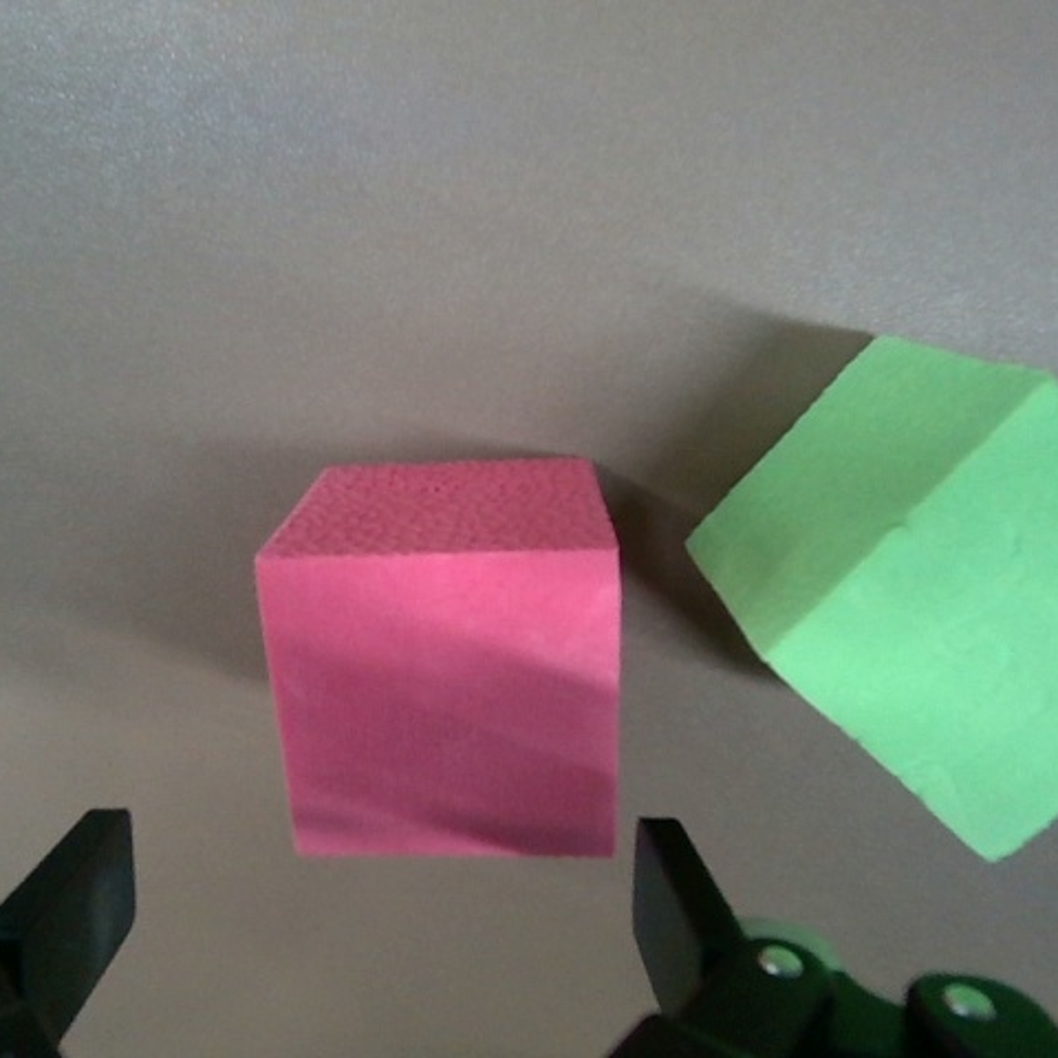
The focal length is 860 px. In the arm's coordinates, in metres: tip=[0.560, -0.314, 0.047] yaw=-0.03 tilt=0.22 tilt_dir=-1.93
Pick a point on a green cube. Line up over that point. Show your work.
Green cube: pixel (929, 585)
Spot straight below the gripper: (412, 723)
Offset right in the picture: about 0.089 m
Offset up in the picture: about 0.060 m
Picture right, in the arm's axes = (cos(yaw), sin(yaw)) = (cos(-0.03), sin(-0.03)) = (1.000, -0.030)
Picture up, in the arm's axes = (-sin(yaw), cos(yaw)) = (0.030, 1.000)
Move = offset right * picture right + offset up * picture up = 0.089 * (1.000, -0.030) + 0.060 * (0.030, 1.000) = (0.091, 0.057) m
New position = tip + move = (0.560, -0.314) + (0.091, 0.057) = (0.651, -0.257) m
Length of the move = sqrt(0.091^2 + 0.057^2) = 0.107 m
Lined up before the move (within 0.02 m)? 0.107 >= 0.02, so no
